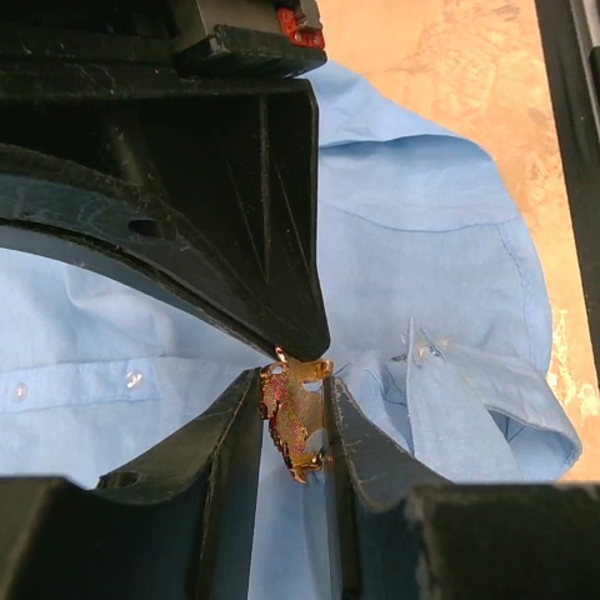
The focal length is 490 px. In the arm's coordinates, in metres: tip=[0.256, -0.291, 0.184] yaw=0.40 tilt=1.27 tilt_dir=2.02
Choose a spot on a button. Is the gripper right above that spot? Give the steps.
Button: pixel (133, 378)
Spot straight below the gripper: (293, 384)
Offset right in the image ≈ -0.143 m
Offset up in the image ≈ 0.052 m
Image right, in the arm's axes = (cos(yaw), sin(yaw)) = (cos(0.40), sin(0.40)) = (0.921, 0.389)
Image up, in the arm's axes = (-sin(yaw), cos(yaw)) = (-0.389, 0.921)
Move = offset right × image right + offset up × image up = -0.143 × (0.921, 0.389) + 0.052 × (-0.389, 0.921) = (-0.152, -0.008) m
Target = tip + move = (0.256, -0.291) + (-0.152, -0.008) = (0.104, -0.299) m
Length of the move = √((-0.152)² + (-0.008)²) = 0.152 m
Lined up (within 0.02 m)? 0.152 ≥ 0.02, so no
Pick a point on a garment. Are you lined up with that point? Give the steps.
Garment: pixel (50, 369)
Spot straight below the gripper: (293, 384)
Offset right in the image ≈ -0.205 m
Offset up in the image ≈ 0.060 m
Image right, in the arm's axes = (cos(yaw), sin(yaw)) = (cos(0.40), sin(0.40)) = (0.921, 0.389)
Image up, in the arm's axes = (-sin(yaw), cos(yaw)) = (-0.389, 0.921)
Move = offset right × image right + offset up × image up = -0.205 × (0.921, 0.389) + 0.060 × (-0.389, 0.921) = (-0.212, -0.024) m
Target = tip + move = (0.256, -0.291) + (-0.212, -0.024) = (0.044, -0.315) m
Length of the move = √((-0.212)² + (-0.024)²) = 0.213 m
Lined up (within 0.02 m)? 0.213 ≥ 0.02, so no
